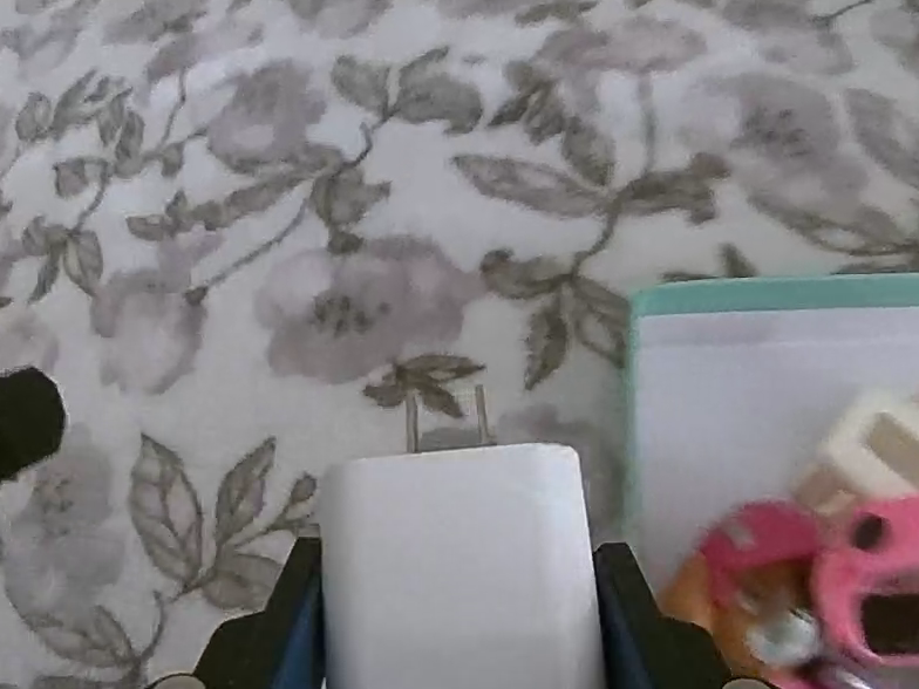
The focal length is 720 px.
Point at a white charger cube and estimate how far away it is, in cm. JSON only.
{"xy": [456, 560], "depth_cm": 10.0}
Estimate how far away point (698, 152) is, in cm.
24.2
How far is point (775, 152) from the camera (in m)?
0.237
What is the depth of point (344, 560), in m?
0.104
